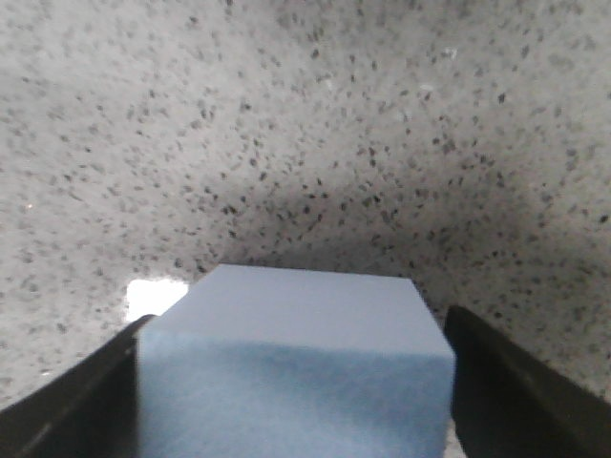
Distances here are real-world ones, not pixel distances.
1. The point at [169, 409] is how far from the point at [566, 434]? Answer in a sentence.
Measured in 3D, the distance from the point at [566, 434] to the point at [169, 409] is 2.6 in.
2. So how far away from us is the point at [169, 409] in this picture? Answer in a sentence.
The point at [169, 409] appears at a camera distance of 3.5 in.
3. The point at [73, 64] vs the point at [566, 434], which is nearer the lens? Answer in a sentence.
Checking the point at [73, 64] against the point at [566, 434], the one with less depth is the point at [566, 434].
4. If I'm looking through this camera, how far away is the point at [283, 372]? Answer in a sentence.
Measured from the camera, the point at [283, 372] is 3.4 in away.
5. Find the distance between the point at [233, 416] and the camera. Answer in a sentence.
The range from the camera to the point at [233, 416] is 3.4 in.
